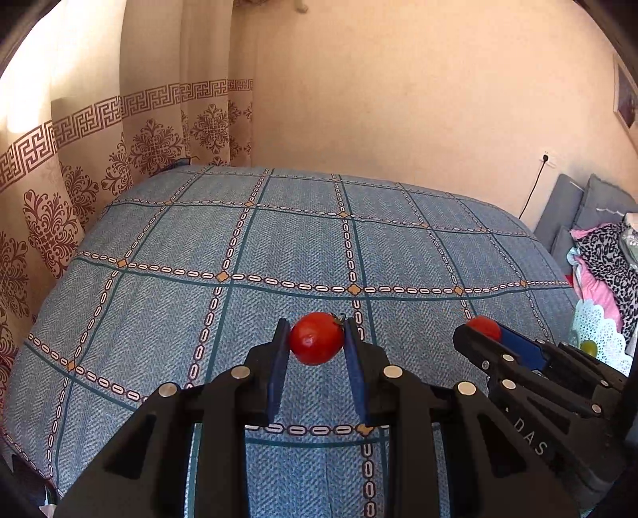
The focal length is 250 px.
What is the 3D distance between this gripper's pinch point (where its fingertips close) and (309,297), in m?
0.09

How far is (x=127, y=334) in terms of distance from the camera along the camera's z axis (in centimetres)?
15.8

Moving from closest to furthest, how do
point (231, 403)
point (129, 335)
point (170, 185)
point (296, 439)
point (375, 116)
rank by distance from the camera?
point (231, 403), point (296, 439), point (129, 335), point (170, 185), point (375, 116)

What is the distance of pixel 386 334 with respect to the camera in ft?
0.66

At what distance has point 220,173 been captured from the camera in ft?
1.31

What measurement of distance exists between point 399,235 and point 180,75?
0.57 meters

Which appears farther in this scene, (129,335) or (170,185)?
(170,185)

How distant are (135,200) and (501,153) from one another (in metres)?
1.39

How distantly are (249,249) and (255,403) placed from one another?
0.20 m

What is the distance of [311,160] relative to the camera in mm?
1008

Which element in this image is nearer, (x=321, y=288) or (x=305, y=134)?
(x=321, y=288)

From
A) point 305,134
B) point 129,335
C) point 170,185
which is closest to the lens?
point 129,335

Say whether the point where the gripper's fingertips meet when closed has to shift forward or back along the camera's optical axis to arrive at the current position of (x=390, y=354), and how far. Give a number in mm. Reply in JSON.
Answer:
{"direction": "forward", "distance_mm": 55}

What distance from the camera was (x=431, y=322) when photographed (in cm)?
21.4

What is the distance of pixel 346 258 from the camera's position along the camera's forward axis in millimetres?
263

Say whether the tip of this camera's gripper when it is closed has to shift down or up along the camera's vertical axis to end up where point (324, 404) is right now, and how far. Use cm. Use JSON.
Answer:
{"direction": "down", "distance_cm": 6.4}

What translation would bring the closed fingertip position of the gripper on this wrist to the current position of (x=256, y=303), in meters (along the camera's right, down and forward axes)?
(-0.051, 0.000, 0.074)

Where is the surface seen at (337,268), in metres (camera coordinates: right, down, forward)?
(0.021, 0.005, 0.253)

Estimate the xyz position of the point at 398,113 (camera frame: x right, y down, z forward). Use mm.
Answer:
(337, -620, 839)

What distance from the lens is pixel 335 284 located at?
237 mm

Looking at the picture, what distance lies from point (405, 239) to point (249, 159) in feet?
2.92

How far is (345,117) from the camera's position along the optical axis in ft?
2.86

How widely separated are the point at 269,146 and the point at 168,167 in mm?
633

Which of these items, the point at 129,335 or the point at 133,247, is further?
the point at 133,247

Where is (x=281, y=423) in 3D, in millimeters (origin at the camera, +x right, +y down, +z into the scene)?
(-23, 106, 136)

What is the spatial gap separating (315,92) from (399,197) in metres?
0.71

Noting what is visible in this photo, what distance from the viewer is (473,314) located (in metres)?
0.22
